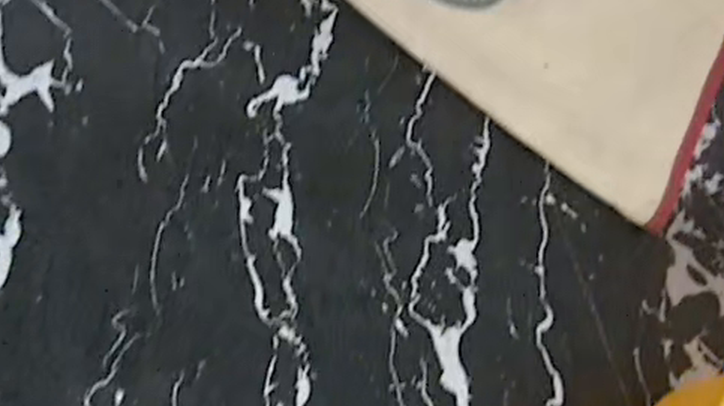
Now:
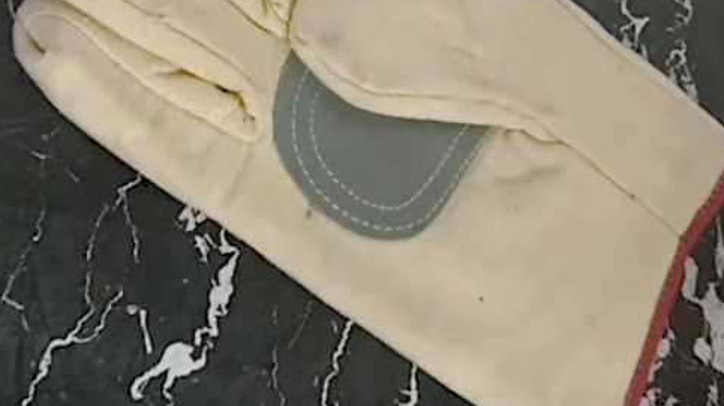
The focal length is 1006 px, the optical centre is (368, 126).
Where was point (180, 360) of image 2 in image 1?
[288, 90]
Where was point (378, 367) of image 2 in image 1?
[456, 116]
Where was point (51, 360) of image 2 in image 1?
[182, 77]
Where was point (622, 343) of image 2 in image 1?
[670, 116]
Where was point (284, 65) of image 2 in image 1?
out of view
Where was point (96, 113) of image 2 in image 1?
out of view
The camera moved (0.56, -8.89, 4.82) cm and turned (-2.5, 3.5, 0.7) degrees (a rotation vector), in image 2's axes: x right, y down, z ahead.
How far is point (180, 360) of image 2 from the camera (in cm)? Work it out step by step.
Match in image 1: (288, 90)
Lens distortion: small, but non-square pixels can throw off triangulation
Depth ≈ 28.9 cm
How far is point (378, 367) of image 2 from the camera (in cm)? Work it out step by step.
Match in image 1: (456, 116)
Lens distortion: small, but non-square pixels can throw off triangulation
Depth ≈ 31.0 cm
